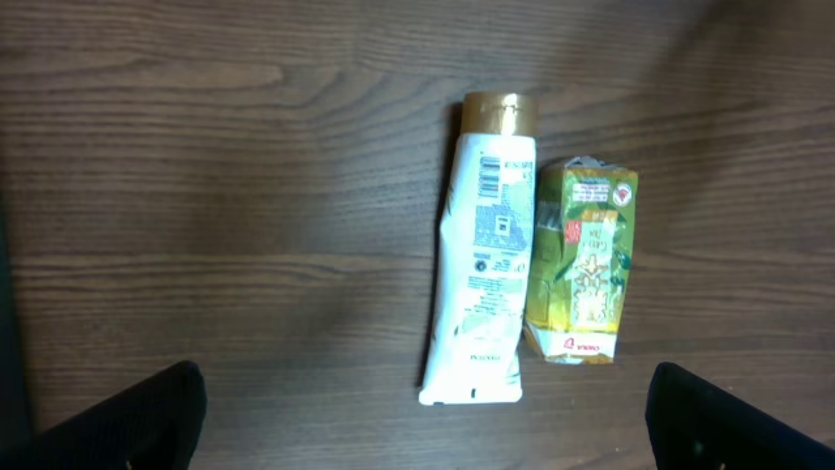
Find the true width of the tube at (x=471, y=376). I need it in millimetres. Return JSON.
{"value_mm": 58}
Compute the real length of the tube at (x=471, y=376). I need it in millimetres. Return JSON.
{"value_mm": 204}
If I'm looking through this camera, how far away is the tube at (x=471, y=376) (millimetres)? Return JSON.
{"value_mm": 287}
